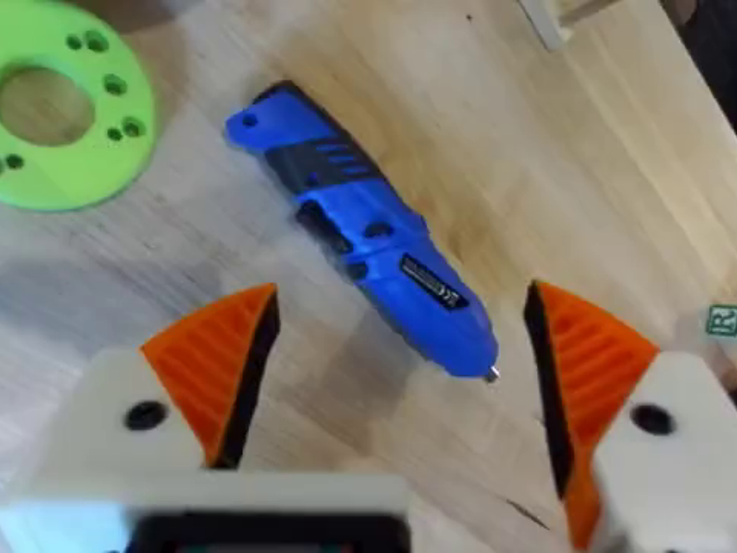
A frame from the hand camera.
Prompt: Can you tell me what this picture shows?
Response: A gripper with two orange-padded fingers is held over a wooden surface where a blue handheld tool lies near a bright green ring-shaped piece.

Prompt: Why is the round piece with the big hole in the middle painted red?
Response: It isn't red; the round piece with the big hole is bright green.

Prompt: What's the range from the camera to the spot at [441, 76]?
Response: 14.3 inches

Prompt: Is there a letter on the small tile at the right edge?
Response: Yes, an R.

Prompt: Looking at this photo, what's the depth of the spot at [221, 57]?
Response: 11.5 inches

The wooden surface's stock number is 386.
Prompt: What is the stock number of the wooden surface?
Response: It's 386.

